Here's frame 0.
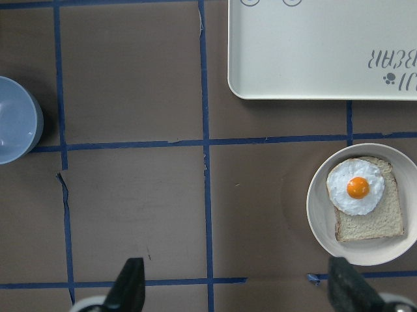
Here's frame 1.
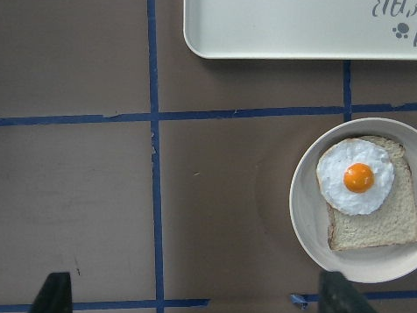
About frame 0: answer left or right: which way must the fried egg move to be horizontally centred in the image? Left.
